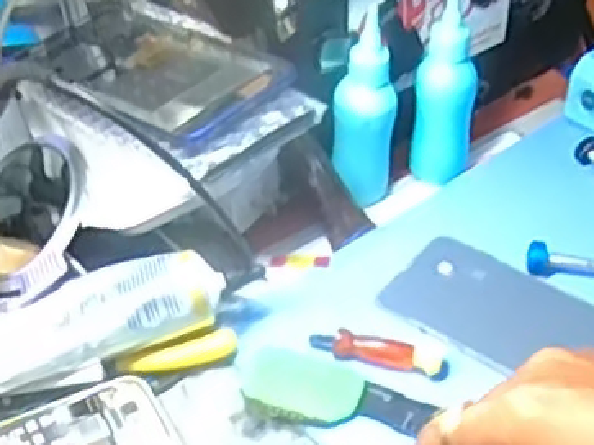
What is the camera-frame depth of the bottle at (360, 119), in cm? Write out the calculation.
Opposite edges: (376, 6), (355, 204)
Actual span across the line of sight ≈ 11.2 cm
Apparent span = √((376 − 355)² + (204 − 6)²) = 199 px
Focal length ≈ 970 px
Distance = focal length × actual span / apparent span = 970 × 11.2 / 199 = 54.6 cm
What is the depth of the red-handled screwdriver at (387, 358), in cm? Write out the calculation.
Opposite edges: (309, 336), (448, 366)
Actual span across the line of sight ≈ 7.0 cm
Apparent span = √((448 − 309)² + (366 − 336)²) = 142 px
Distance = focal length × actual span / apparent span = 970 × 7.0 / 142 = 47.8 cm
